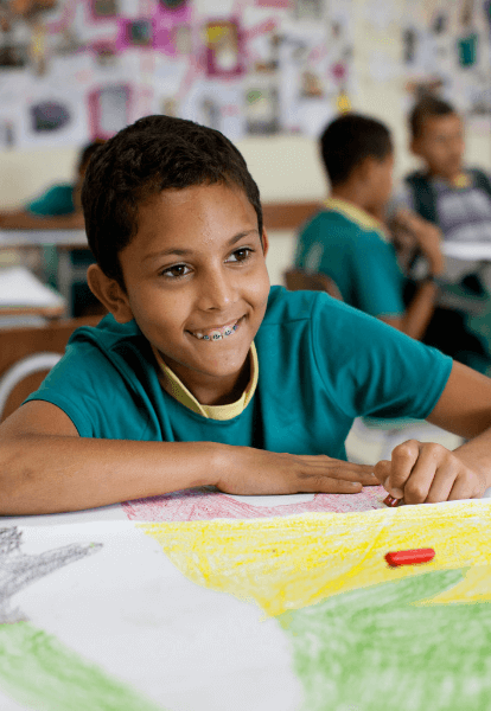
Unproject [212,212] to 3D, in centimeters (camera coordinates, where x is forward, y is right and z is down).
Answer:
(72, -3, -14)

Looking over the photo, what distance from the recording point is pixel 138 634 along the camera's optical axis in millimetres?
401

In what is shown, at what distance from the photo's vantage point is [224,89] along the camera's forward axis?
3127 mm

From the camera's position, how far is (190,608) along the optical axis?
0.44 m

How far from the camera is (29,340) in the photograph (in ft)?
4.82

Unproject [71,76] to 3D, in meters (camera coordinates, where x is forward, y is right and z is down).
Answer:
(2.93, -0.70, -1.12)

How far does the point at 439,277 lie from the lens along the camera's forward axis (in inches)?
72.9

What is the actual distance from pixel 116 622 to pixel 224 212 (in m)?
0.44

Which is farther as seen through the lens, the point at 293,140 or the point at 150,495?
the point at 293,140

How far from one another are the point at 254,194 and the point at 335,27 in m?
2.77

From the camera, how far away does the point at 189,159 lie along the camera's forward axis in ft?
2.38

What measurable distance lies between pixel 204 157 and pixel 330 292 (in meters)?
0.78

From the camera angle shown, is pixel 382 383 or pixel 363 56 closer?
pixel 382 383

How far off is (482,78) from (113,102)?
1762mm

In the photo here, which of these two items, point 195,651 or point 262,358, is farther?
point 262,358

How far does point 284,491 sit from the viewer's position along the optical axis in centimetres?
68

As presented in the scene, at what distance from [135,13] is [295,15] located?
71 centimetres

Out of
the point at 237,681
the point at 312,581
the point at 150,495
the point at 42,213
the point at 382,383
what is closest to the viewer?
the point at 237,681

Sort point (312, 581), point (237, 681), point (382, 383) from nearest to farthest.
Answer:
point (237, 681) < point (312, 581) < point (382, 383)

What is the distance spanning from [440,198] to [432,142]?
0.26m

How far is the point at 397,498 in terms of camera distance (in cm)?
64

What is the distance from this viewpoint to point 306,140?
328 centimetres

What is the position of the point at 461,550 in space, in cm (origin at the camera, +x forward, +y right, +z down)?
(53, 16, 14)
